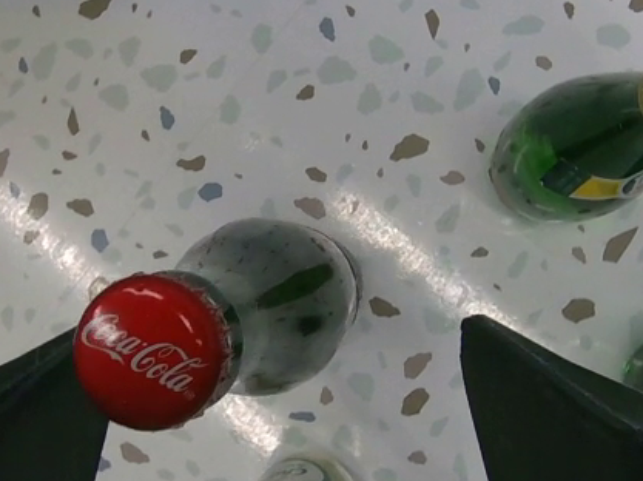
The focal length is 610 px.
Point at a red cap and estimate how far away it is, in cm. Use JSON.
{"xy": [153, 339], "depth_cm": 10.1}
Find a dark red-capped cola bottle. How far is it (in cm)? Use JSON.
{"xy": [198, 332], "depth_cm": 10.1}
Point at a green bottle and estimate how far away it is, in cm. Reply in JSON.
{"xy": [595, 139], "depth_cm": 23.5}
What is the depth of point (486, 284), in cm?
36.9
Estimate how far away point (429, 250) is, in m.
0.373
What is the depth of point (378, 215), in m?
0.378
